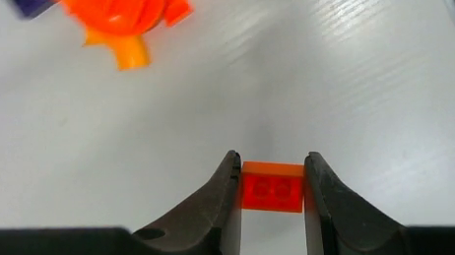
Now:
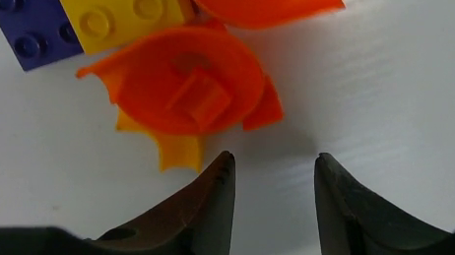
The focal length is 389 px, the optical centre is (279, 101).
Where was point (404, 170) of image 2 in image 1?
[297, 35]
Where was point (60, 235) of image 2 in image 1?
on the gripper
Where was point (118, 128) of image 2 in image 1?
[85, 44]
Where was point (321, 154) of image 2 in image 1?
on the gripper
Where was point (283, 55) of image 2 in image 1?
out of view
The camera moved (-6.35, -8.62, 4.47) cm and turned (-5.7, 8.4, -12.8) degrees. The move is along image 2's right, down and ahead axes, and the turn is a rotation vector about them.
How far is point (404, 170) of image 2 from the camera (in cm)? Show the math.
Same point in image 1: (297, 35)
Lens distortion: small
Corrected for the turn = (297, 35) rotated by (5.7, -8.4, 12.8) degrees = (259, -6)
Parallax in y = -6 - 170 = -176 px
Pixels from centre = -6 - 101 = -107 px
Depth = (focal length × move down - pixels from centre × move ahead) / parallax = (389 × (-8.62) - (-107) × 4.47) / (-176) = (-3353.18 - (-478.29)) / (-176) = -2874.89 / (-176) = 16.3 cm
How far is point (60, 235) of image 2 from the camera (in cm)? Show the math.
Same point in image 1: it moves with the camera, so can't triangulate
Estimated depth ≈ 3.6 cm
